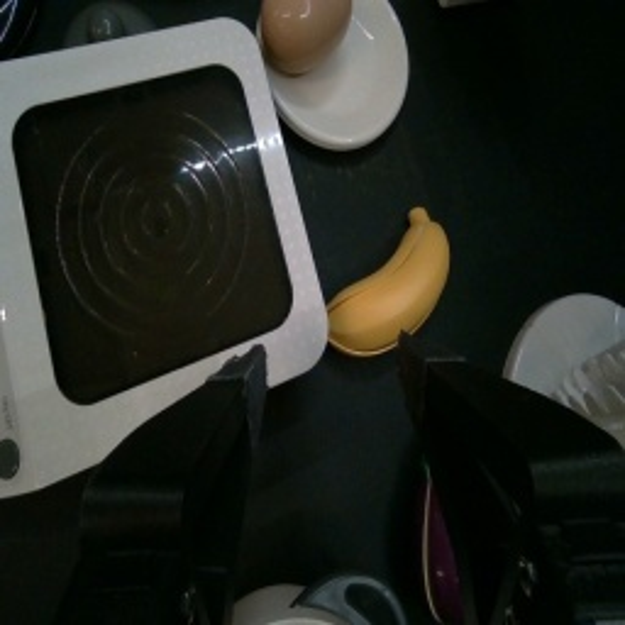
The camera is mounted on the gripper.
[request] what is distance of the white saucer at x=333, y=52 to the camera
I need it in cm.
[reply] 23.0
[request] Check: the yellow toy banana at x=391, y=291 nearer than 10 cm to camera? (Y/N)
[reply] N
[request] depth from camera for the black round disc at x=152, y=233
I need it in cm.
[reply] 18.7
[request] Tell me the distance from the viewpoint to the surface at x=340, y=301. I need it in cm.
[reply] 21.6
